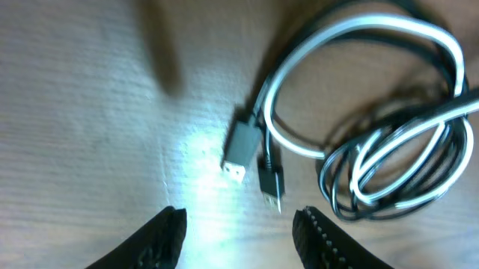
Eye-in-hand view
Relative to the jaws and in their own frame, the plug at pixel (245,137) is 0 in right, 0 in up and 2 in forward.
